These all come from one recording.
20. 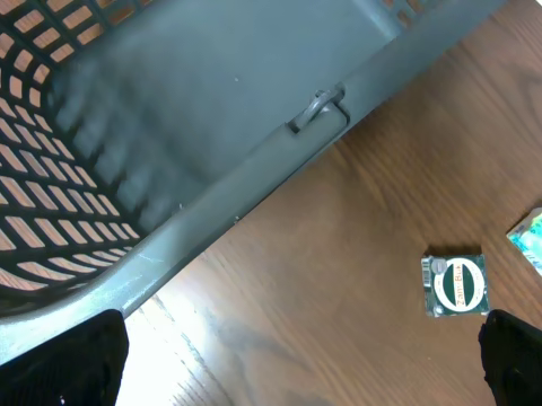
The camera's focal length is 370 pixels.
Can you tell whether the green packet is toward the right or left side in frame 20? right
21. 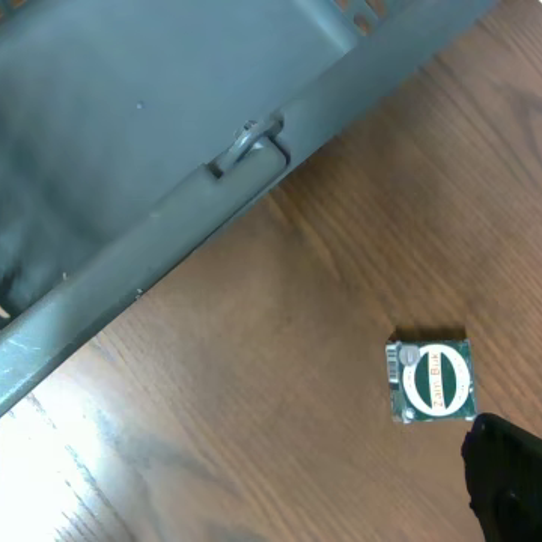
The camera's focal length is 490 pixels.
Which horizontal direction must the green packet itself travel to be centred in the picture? left
